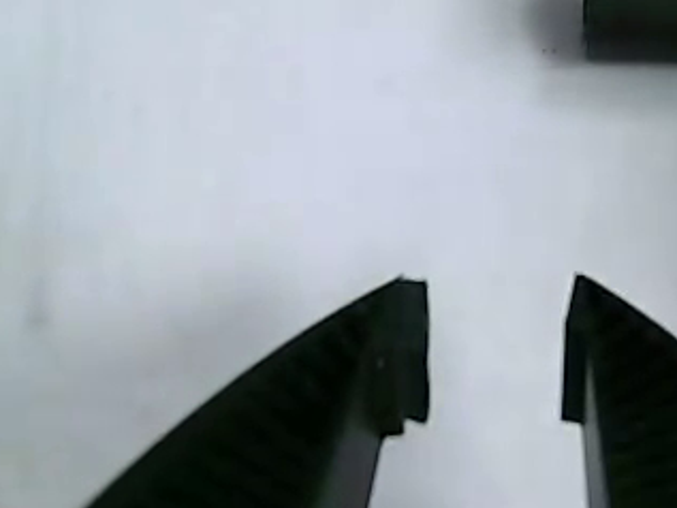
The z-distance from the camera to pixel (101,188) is 19.4 centimetres.
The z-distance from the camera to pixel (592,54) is 17.5 centimetres.
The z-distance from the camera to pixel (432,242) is 17.5 centimetres.
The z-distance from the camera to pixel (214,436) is 10.7 centimetres.
